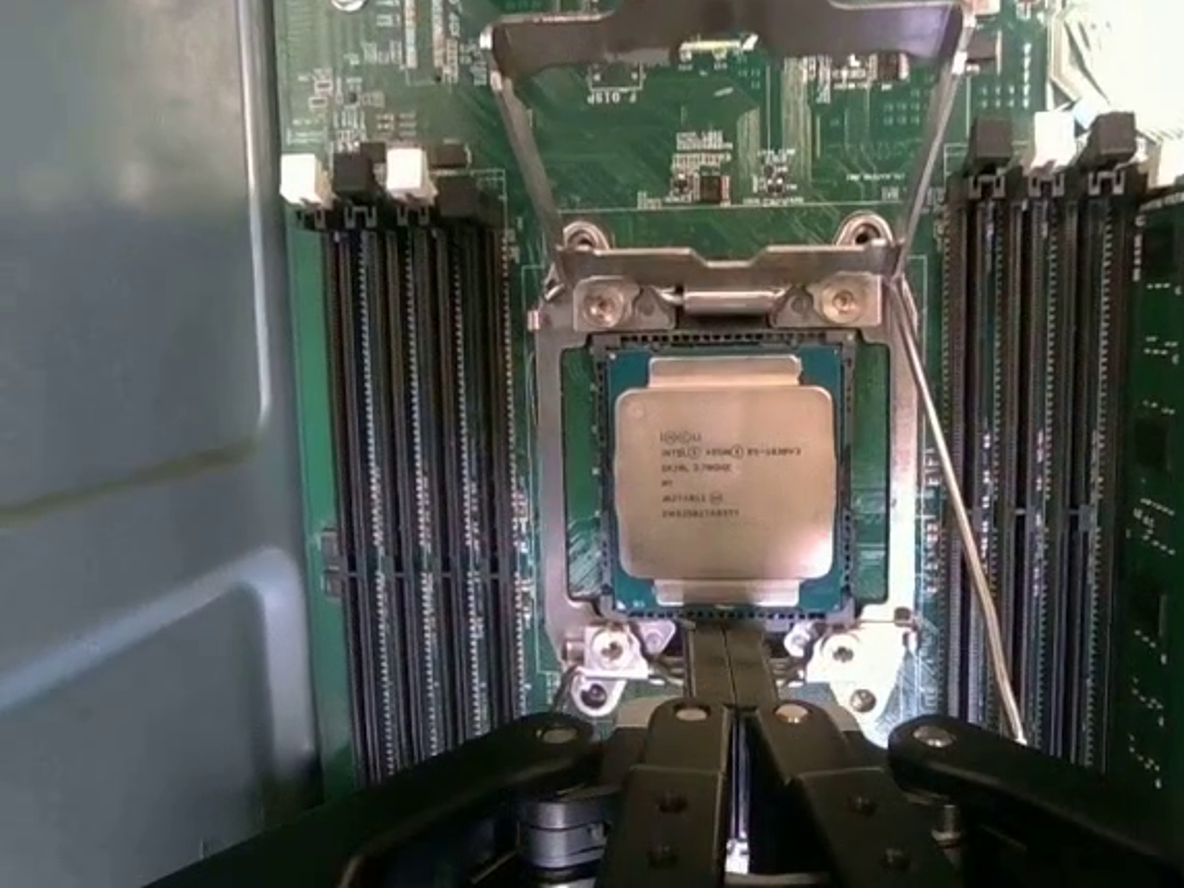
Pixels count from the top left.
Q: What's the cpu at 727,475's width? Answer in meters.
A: 0.044 meters
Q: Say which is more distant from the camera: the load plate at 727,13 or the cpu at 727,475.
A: The cpu
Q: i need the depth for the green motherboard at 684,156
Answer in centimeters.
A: 16.3 centimeters
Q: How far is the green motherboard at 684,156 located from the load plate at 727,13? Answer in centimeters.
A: 6.5 centimeters
